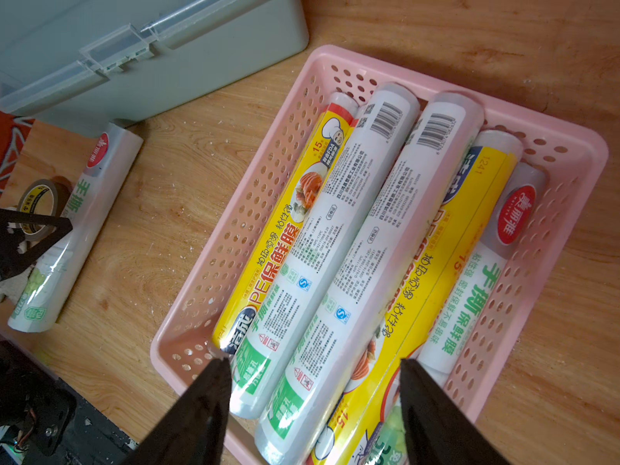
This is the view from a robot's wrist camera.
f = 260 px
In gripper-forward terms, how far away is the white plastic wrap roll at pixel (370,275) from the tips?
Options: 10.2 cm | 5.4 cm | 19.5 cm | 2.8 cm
10.2 cm
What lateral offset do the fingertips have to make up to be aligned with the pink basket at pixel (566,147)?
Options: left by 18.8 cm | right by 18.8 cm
right by 18.8 cm
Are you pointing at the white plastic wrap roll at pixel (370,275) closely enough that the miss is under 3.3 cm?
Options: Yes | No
No
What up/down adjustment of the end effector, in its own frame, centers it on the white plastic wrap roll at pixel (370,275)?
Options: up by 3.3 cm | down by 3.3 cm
down by 3.3 cm
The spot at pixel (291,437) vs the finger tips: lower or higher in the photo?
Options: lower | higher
lower
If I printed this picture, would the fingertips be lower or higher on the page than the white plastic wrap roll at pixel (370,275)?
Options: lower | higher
lower
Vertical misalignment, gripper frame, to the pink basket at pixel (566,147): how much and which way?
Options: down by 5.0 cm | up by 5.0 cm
up by 5.0 cm
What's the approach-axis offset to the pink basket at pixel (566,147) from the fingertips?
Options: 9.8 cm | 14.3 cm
14.3 cm
